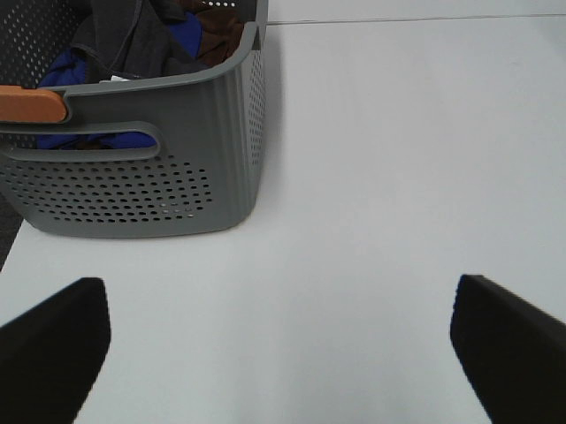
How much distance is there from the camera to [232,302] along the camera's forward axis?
0.386 metres

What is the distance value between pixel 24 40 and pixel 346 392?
0.477 meters

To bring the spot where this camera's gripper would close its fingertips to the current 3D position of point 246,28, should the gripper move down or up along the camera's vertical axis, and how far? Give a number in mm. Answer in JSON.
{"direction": "up", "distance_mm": 152}

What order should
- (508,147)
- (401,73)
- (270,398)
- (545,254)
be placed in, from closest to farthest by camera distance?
(270,398)
(545,254)
(508,147)
(401,73)

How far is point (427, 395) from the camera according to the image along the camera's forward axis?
1.092 feet

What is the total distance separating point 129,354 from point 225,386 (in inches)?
3.34

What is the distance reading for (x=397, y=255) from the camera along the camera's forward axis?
41.3 centimetres

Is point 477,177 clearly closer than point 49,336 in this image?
No

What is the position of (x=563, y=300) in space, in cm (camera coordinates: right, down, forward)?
(24.3, 9.3, 37.9)

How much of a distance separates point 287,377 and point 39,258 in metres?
0.263

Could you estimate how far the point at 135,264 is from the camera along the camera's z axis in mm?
414

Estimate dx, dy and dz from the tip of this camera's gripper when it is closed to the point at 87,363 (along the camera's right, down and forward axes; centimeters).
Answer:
(-4.7, 1.0, -1.3)

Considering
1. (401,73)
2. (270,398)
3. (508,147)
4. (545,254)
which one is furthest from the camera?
(401,73)

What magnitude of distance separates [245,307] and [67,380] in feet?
0.953

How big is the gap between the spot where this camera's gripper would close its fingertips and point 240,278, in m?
0.287

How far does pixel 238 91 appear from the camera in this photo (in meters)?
0.318

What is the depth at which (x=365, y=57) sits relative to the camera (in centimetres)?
62.7

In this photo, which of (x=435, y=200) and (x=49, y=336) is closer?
(x=49, y=336)

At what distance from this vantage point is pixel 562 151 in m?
0.496

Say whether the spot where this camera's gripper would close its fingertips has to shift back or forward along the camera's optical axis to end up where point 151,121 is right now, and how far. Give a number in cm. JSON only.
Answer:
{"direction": "forward", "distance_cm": 18.9}

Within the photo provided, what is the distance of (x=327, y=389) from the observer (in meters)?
0.337

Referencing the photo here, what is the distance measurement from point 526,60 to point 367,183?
33.4 cm

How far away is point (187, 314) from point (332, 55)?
1.397 ft

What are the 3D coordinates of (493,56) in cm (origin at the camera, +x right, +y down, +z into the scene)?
(29.9, -19.2, 62.1)

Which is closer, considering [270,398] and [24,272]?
[270,398]

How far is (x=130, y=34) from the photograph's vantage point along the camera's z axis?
19.25 inches

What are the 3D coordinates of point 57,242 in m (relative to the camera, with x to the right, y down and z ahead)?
(-0.220, 0.049, 0.433)
